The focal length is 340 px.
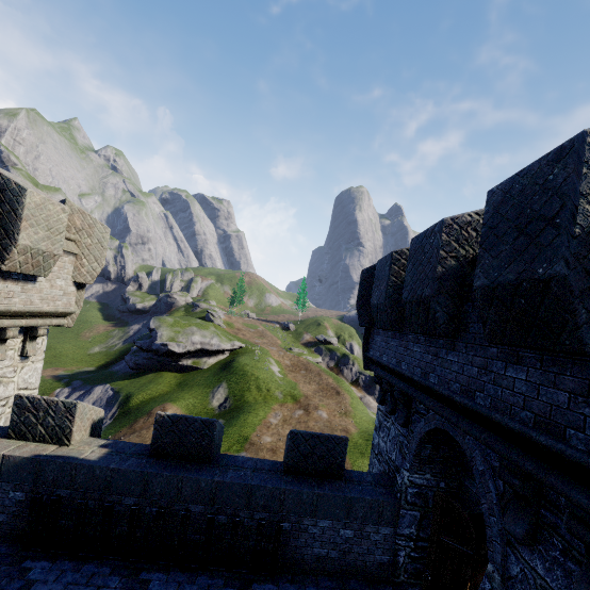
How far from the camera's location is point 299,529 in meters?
6.83

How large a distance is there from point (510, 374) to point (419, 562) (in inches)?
222

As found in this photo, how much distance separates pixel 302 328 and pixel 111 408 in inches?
1584

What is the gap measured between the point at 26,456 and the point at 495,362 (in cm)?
861

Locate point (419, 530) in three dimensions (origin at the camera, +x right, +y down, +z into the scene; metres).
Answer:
(2.62, 4.99, 6.81)

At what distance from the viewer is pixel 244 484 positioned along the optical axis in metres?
6.88

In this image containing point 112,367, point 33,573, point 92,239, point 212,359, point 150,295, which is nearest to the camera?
point 33,573

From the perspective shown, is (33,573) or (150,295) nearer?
(33,573)

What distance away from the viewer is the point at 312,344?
66.6 metres

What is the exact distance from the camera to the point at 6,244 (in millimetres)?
7545

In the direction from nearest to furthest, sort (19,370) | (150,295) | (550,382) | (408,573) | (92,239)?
(550,382) → (408,573) → (19,370) → (92,239) → (150,295)

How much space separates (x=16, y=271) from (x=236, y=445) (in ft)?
90.4

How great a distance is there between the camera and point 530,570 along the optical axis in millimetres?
3478

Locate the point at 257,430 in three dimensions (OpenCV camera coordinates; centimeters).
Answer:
(-368, 1352, 3334)

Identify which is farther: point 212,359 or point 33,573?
point 212,359

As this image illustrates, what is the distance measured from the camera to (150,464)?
7149mm

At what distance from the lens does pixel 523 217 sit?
3.21 metres

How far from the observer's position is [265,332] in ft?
217

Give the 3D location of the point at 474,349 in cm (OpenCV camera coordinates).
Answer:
(248, 76, 453)

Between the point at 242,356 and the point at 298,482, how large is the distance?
42.4m

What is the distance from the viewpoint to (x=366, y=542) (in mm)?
6825

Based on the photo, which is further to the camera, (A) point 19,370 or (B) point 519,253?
(A) point 19,370

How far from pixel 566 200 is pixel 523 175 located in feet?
2.52
